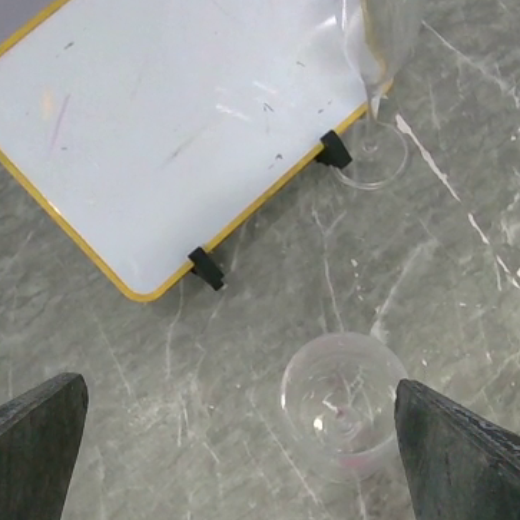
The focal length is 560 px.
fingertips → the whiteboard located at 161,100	346 mm
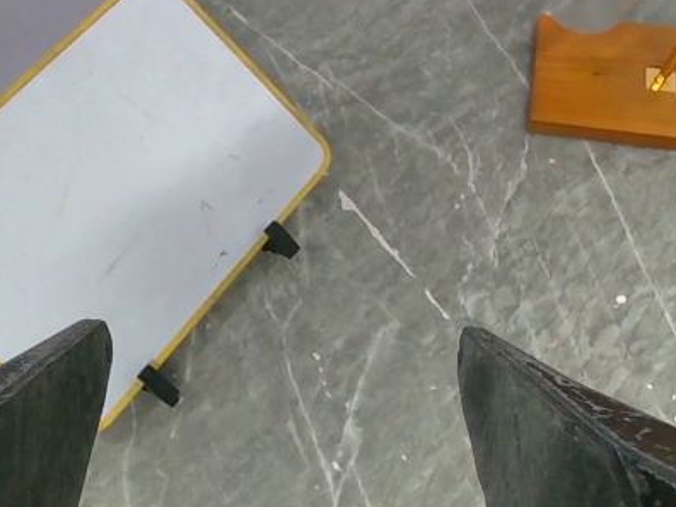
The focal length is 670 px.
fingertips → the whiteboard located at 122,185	370 mm
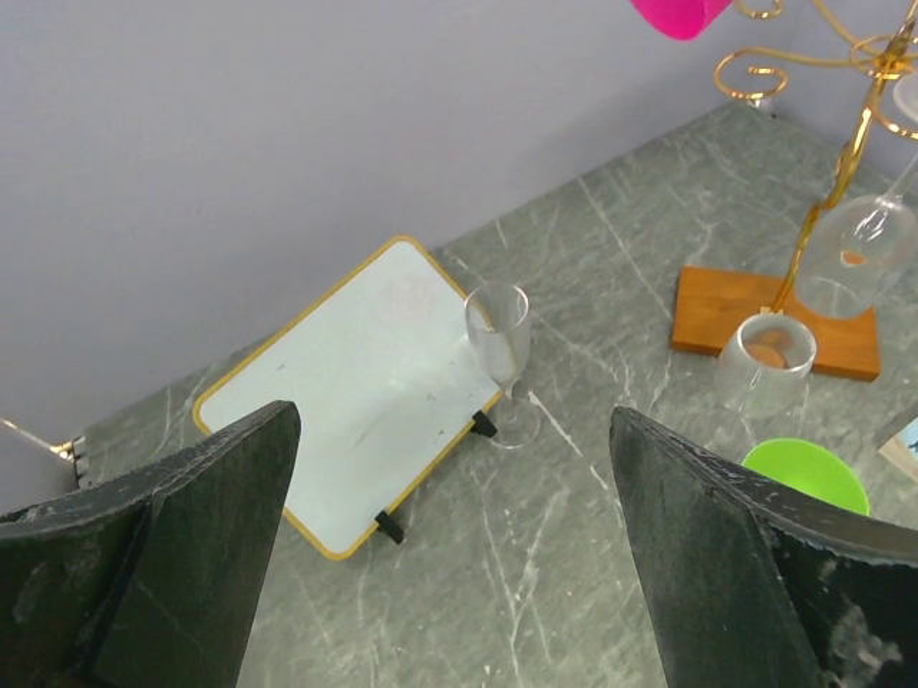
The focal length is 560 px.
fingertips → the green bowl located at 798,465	387 mm
